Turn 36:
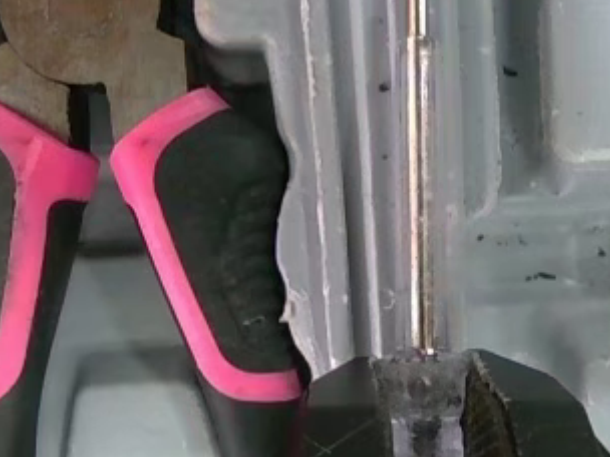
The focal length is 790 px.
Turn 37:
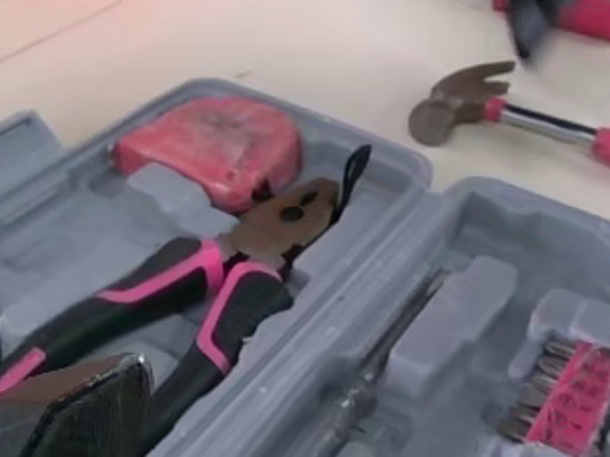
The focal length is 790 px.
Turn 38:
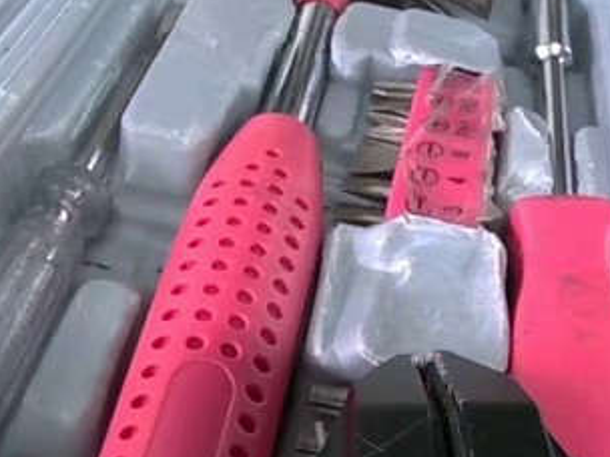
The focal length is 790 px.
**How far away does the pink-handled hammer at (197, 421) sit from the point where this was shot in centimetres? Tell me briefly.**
Roughly 9.4 cm from the viewpoint.

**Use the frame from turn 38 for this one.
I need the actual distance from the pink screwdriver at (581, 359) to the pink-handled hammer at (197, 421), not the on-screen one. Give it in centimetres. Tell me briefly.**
Looks like 5.4 cm.

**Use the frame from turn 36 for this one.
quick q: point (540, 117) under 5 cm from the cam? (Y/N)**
N

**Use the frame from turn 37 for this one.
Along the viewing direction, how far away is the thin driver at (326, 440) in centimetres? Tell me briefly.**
21.3 cm from the camera.

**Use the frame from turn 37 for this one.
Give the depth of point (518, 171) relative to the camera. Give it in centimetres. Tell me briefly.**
About 34.2 cm.

